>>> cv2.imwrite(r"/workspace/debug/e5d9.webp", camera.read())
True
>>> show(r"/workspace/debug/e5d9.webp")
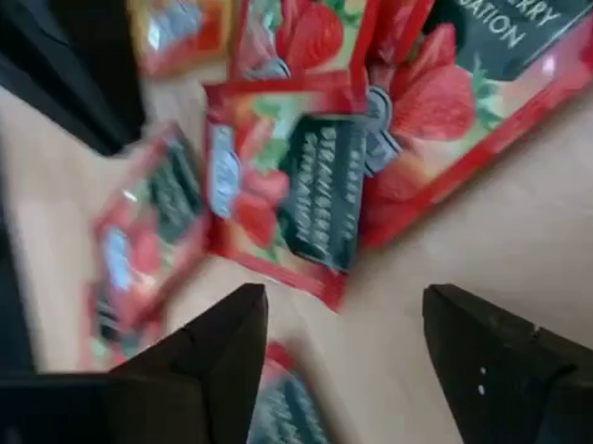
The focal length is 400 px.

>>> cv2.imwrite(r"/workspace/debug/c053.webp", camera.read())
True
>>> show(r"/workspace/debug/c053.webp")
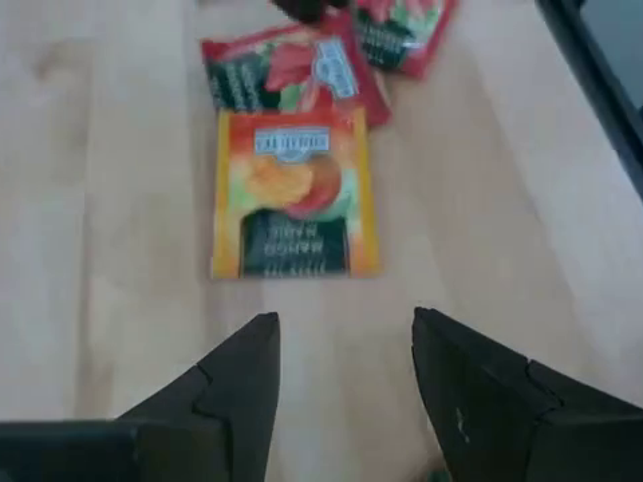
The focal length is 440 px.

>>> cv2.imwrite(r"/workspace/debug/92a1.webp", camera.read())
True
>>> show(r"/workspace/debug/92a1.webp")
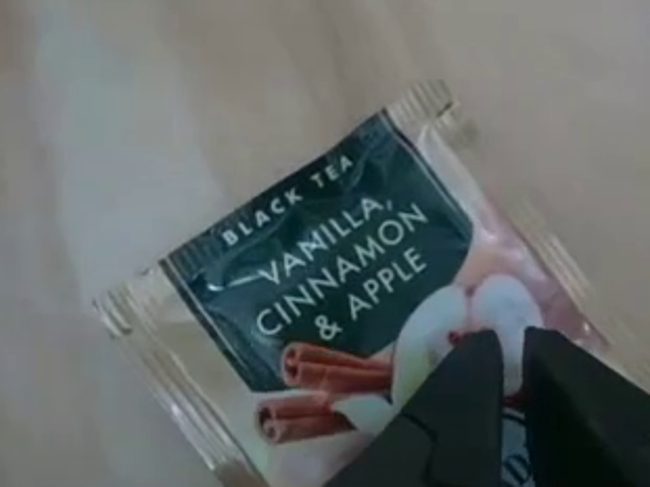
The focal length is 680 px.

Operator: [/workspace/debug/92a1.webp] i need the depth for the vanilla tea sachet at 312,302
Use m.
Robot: 0.103
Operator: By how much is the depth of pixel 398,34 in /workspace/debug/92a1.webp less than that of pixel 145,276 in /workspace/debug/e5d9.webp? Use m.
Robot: 0.052
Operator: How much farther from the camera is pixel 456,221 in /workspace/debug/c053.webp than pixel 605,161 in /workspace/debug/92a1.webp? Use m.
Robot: 0.067
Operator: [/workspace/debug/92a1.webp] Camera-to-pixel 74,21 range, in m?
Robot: 0.120
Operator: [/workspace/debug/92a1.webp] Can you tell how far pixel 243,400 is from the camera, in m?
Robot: 0.101
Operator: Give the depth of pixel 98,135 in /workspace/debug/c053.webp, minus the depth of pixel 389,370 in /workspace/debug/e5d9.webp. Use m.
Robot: 0.086
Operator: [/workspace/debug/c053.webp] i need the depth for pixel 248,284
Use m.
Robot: 0.168
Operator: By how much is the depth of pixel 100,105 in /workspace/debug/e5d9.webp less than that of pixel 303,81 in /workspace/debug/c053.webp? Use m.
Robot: 0.074
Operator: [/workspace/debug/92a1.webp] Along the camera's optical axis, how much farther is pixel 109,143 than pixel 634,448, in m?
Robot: 0.053
